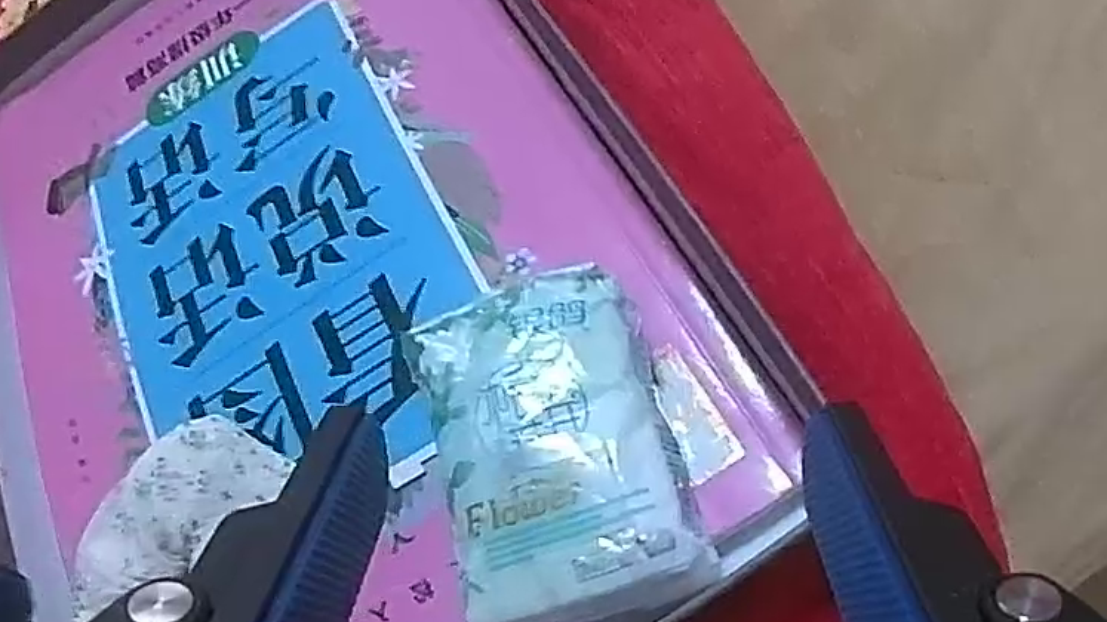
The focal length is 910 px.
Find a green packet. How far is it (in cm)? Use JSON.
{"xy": [574, 519], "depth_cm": 17.8}
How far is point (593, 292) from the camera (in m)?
0.207
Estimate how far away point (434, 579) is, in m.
0.207
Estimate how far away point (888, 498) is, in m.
0.094
